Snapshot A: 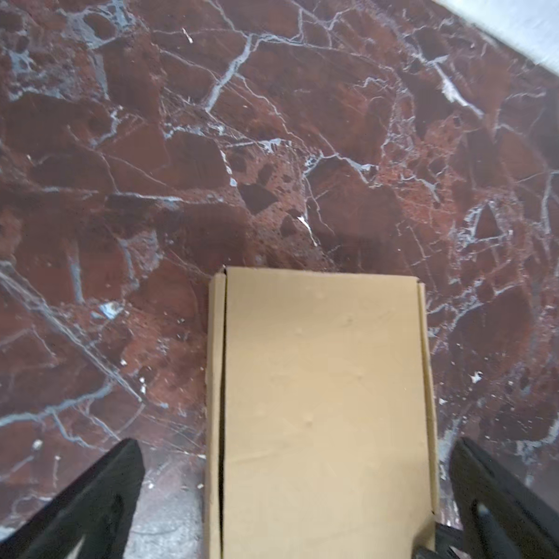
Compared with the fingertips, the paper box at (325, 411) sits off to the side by 0.02 metres to the right.
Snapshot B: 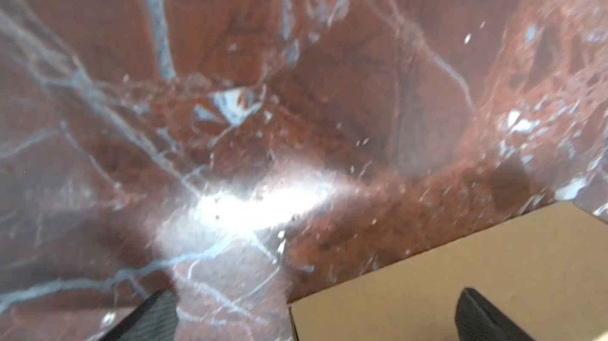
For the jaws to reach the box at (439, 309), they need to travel 0.05 metres to the right, 0.01 metres down and 0.01 metres forward.
